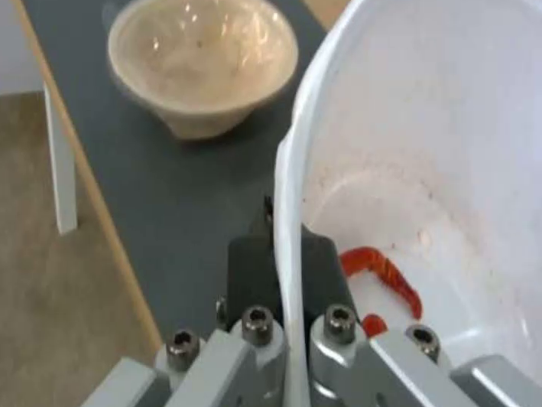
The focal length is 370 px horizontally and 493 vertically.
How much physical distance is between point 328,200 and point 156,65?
0.261m

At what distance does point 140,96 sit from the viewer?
1.063 feet

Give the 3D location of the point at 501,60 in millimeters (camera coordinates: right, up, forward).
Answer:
(111, 52, 191)

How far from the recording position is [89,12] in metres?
0.446

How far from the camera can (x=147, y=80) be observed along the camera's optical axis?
360 mm

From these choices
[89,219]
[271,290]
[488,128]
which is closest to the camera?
[271,290]

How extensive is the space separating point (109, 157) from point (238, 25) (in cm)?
19.0

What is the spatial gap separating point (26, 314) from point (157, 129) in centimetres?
76.0

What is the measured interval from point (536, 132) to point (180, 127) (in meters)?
0.285

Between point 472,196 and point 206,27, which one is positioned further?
point 206,27

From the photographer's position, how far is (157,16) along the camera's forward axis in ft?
1.269

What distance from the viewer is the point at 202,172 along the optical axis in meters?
0.393

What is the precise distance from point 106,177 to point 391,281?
27.8cm

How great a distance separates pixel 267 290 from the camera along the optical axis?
0.109 m

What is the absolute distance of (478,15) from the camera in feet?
0.587

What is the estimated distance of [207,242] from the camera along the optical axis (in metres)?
0.358

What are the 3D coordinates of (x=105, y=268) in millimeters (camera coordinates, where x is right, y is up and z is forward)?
(-468, -137, 1013)

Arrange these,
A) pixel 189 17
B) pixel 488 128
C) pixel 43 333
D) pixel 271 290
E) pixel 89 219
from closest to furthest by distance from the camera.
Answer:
1. pixel 271 290
2. pixel 488 128
3. pixel 189 17
4. pixel 43 333
5. pixel 89 219

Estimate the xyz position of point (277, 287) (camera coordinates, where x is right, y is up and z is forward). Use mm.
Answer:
(2, -19, 110)

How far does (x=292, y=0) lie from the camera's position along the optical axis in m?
0.593

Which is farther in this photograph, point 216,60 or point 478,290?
point 216,60

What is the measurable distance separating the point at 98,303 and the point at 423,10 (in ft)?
3.248

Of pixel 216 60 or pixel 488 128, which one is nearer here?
pixel 488 128
